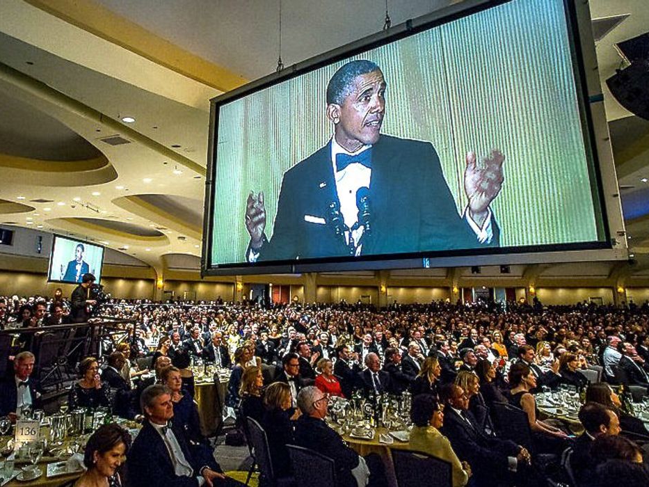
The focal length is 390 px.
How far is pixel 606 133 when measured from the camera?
2.34m

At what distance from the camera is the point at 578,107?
244cm

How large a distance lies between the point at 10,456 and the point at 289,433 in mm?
2286

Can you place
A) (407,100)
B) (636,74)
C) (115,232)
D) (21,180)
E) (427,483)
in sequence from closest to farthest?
(427,483), (407,100), (636,74), (21,180), (115,232)

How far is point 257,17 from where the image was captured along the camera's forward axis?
5.02 m

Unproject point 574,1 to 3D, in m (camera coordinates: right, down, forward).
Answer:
(1.62, -1.57, 2.54)

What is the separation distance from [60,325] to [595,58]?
7461 mm

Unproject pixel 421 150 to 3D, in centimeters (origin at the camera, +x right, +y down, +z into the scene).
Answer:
(75, -72, 303)

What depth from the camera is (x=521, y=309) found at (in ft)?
95.2

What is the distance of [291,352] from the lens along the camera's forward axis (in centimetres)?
757

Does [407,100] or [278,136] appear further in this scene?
[278,136]

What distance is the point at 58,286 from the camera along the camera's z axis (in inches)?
1135

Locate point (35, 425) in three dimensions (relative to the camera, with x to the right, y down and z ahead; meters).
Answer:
(-2.56, 1.61, 3.48)

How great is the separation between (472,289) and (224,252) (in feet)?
132

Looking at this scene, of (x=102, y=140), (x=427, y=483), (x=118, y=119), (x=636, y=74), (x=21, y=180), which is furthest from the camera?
(x=21, y=180)

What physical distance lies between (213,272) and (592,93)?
143 inches

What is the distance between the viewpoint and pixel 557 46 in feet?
8.37

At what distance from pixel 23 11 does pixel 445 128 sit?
467 cm

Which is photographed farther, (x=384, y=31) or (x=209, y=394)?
(x=209, y=394)

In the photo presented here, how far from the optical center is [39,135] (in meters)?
9.90

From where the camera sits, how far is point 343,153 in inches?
136

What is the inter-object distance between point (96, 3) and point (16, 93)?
290cm

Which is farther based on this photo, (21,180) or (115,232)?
(115,232)
